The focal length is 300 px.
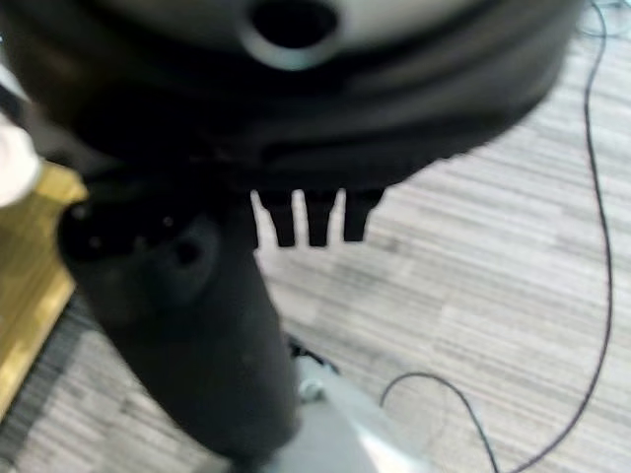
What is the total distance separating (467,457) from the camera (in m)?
0.448

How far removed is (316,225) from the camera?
16.6cm

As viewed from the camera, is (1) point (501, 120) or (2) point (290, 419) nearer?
(1) point (501, 120)

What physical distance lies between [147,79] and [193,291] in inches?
1.97

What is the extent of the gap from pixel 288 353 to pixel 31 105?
0.140 metres

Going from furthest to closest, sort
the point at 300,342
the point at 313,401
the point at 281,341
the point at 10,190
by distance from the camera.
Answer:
the point at 300,342, the point at 10,190, the point at 313,401, the point at 281,341

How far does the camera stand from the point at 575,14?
0.062 metres

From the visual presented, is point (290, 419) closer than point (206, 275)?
No

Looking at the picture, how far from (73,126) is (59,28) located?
2.6cm

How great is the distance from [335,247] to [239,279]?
49.4 centimetres

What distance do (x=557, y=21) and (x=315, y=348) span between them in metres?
0.516

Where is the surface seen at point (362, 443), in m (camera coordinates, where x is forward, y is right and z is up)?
(0.214, 0.031, -0.142)

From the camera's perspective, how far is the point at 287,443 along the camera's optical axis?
18.6 centimetres

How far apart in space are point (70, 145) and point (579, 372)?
66.1 cm

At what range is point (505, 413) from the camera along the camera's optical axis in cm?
46.4

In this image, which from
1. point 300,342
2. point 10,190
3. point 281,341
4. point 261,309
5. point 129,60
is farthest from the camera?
point 300,342

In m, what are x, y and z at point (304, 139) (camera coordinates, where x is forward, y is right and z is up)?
(0.063, -0.003, 0.023)

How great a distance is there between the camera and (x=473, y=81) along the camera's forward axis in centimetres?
6.7

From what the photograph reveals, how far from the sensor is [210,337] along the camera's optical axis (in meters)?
0.102

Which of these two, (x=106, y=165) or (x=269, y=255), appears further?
(x=269, y=255)

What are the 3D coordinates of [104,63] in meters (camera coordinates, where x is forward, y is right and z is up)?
(0.061, -0.045, 0.038)

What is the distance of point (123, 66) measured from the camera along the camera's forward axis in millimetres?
61

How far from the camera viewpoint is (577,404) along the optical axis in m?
0.457
